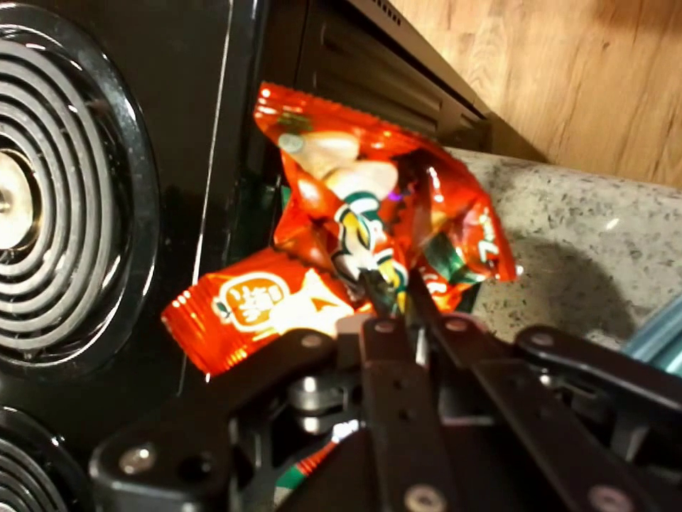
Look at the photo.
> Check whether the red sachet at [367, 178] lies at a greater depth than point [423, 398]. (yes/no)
yes
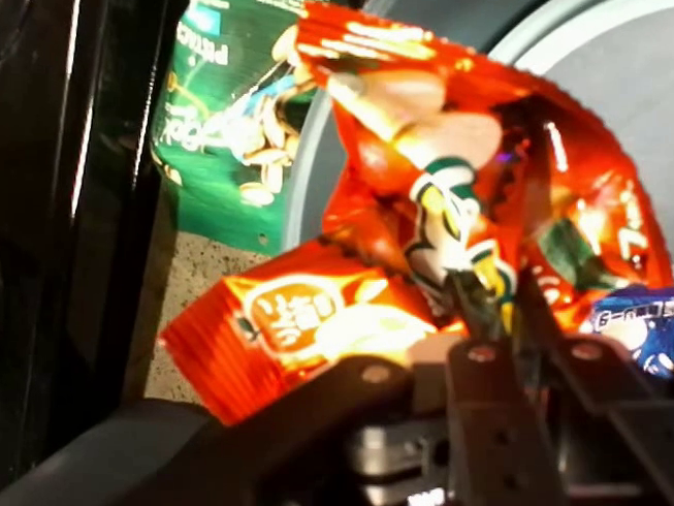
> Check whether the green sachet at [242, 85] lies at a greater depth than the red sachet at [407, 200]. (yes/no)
yes
